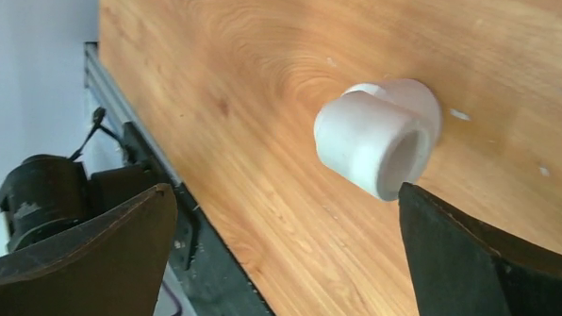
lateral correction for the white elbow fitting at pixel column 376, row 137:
right
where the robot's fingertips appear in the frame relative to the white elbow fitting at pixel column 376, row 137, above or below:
below
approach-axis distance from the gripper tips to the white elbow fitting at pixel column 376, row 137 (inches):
0.4
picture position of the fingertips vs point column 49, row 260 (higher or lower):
higher
